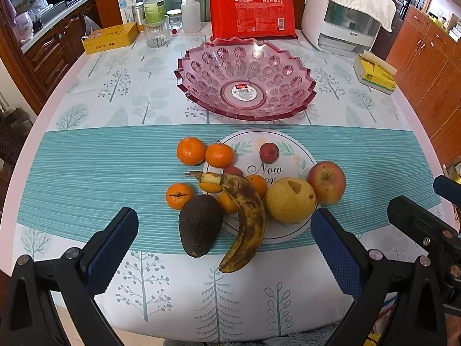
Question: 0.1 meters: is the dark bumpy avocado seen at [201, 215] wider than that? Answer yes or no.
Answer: No.

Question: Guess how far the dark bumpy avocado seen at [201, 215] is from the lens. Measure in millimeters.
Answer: 243 millimeters.

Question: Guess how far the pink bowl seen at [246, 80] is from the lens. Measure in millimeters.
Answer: 464 millimeters.

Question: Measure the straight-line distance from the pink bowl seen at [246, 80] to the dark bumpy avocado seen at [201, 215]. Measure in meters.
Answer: 0.339 meters.

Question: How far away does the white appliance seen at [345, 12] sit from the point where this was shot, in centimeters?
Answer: 44.5 centimeters.

